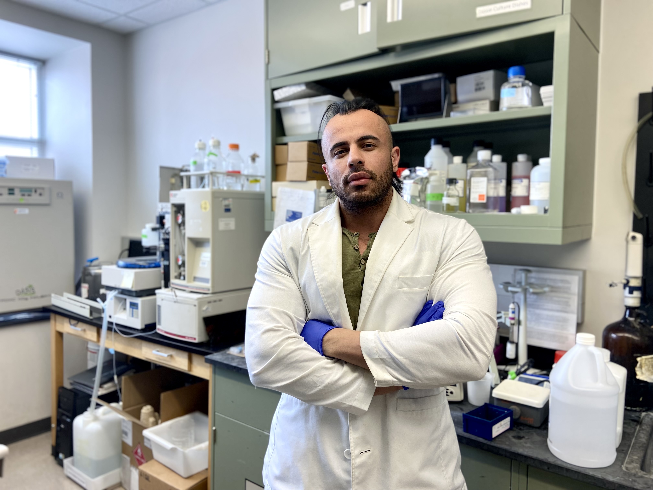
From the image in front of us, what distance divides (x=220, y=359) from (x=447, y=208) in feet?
3.52

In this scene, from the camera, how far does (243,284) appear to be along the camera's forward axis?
2254mm

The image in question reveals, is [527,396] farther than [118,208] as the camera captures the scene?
No

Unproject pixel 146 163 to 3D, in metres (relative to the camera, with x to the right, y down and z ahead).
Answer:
(-1.35, -0.61, 3.43)

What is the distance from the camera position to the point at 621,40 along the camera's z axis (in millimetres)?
1641

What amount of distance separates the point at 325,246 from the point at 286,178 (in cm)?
91

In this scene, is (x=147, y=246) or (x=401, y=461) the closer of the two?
(x=401, y=461)

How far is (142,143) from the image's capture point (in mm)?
3449

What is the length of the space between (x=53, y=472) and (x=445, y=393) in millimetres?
2589

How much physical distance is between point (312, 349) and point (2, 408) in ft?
9.35

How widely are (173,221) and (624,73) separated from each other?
1960 millimetres

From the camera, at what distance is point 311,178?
200 centimetres

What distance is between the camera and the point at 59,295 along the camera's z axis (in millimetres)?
3094

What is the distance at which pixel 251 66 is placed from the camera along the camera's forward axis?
274 centimetres

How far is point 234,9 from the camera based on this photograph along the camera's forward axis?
2.79m

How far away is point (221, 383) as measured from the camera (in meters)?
1.88

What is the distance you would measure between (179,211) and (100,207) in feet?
5.11

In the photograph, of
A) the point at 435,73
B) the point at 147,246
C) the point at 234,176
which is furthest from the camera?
the point at 147,246

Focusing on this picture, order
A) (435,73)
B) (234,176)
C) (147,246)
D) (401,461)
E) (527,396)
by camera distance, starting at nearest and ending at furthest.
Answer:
(401,461)
(527,396)
(435,73)
(234,176)
(147,246)

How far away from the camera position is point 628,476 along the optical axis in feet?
3.56

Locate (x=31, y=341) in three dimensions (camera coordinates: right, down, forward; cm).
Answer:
(-195, 64, 303)

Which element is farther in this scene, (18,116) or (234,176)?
(18,116)

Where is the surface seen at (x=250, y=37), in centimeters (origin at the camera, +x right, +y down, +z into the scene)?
(-45, -123, 272)
